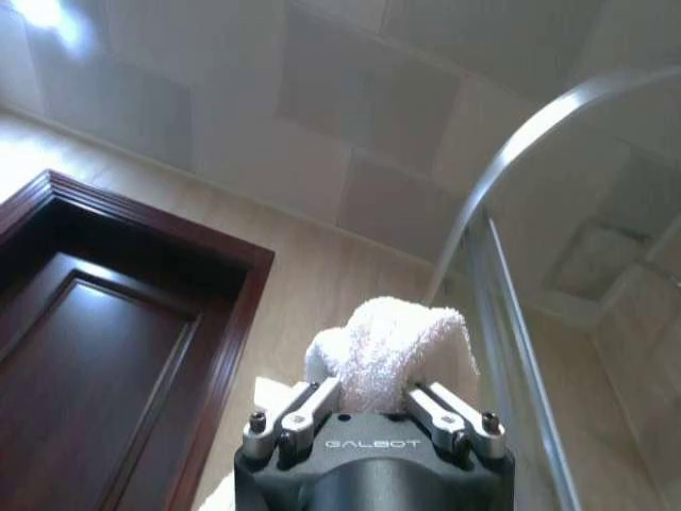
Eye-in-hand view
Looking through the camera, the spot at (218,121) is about 1.190 m away.
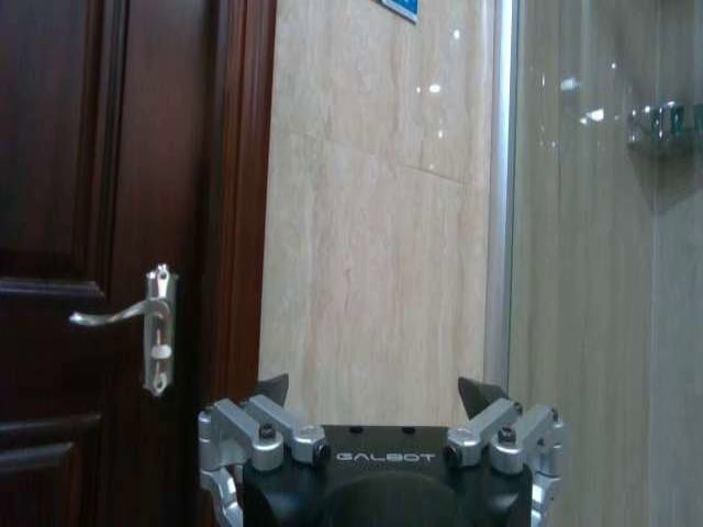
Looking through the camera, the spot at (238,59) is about 0.494 m away.
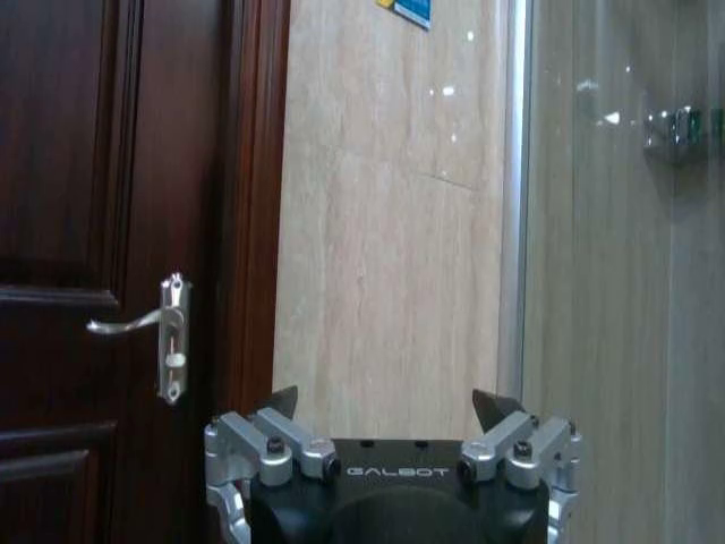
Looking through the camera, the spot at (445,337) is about 0.686 m away.
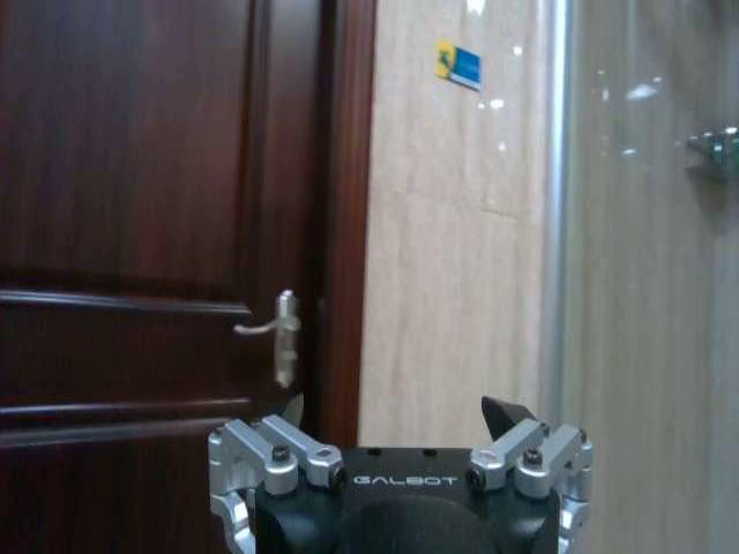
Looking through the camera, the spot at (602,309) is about 0.996 m away.
